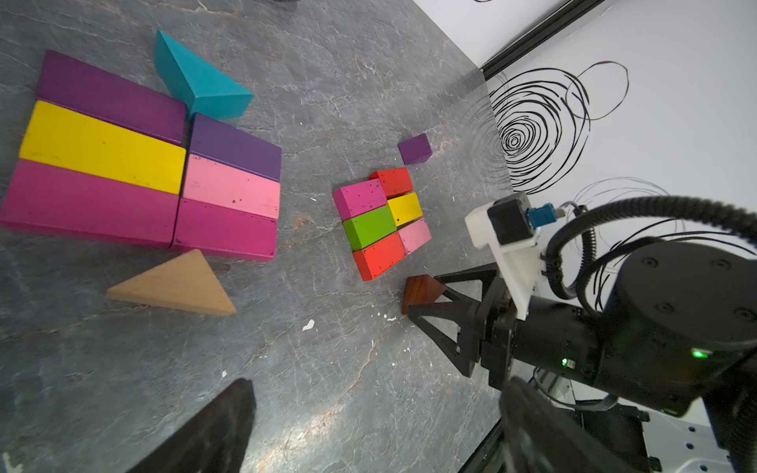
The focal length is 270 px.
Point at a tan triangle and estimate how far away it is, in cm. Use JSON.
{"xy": [179, 284], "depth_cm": 13.8}
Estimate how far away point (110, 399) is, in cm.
13.2
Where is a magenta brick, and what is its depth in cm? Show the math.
Pixel: (358, 198)
Edges: (354, 184), (365, 212)
Span in the image = sqrt((365 - 354)^2 + (212 - 184)^2) = 30 px
Real span ≈ 2.9 cm
Depth = focal length * real span / span in the image = 270 * 2.9 / 30 = 26.1 cm
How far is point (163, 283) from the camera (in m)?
0.133
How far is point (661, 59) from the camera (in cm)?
54.6
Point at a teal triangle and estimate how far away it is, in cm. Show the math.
Pixel: (198, 84)
Edges: (180, 100), (207, 62)
Span in the image = sqrt((207 - 180)^2 + (100 - 62)^2) = 47 px
Real span ≈ 2.9 cm
Depth = focal length * real span / span in the image = 270 * 2.9 / 47 = 16.7 cm
